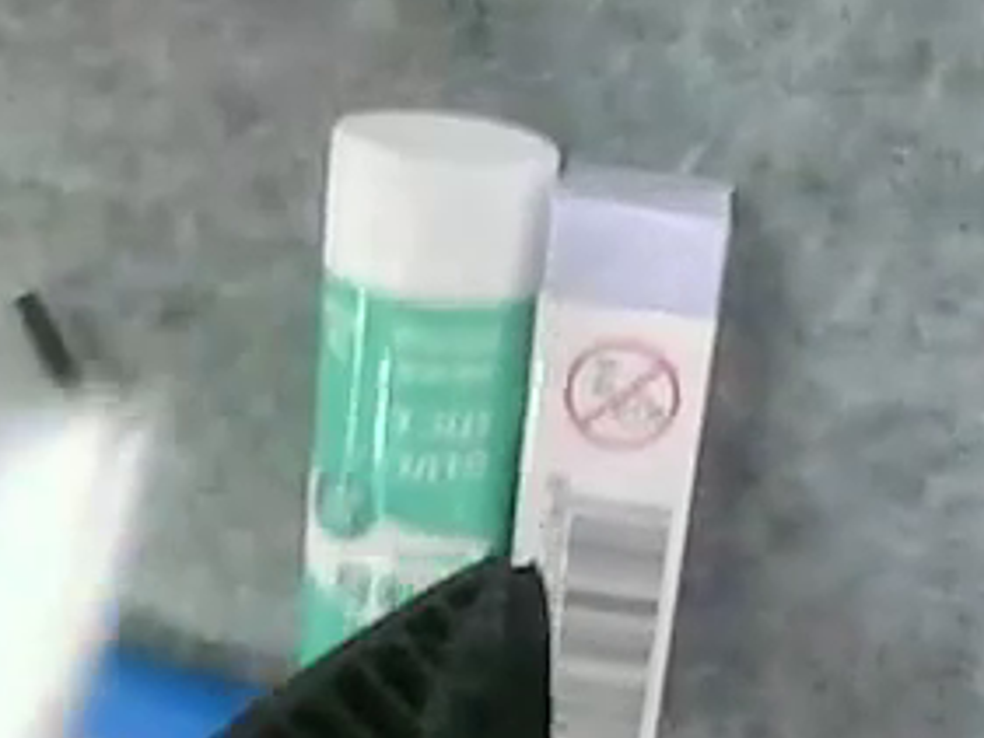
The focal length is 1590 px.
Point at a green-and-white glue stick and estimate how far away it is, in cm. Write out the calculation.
Pixel: (435, 204)
Opposite edges: (321, 383), (527, 396)
Span in the image = sqrt((527 - 321)**2 + (396 - 383)**2) = 206 px
True span ~ 1.9 cm
Distance = focal length * true span / span in the image = 1590 * 1.9 / 206 = 14.7 cm
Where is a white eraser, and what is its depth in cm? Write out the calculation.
Pixel: (635, 239)
Opposite edges: (523, 481), (689, 503)
Span in the image = sqrt((689 - 523)**2 + (503 - 481)**2) = 167 px
True span ~ 1.5 cm
Distance = focal length * true span / span in the image = 1590 * 1.5 / 167 = 14.3 cm
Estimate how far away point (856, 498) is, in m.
0.154
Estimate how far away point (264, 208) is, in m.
0.151
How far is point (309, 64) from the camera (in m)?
0.146
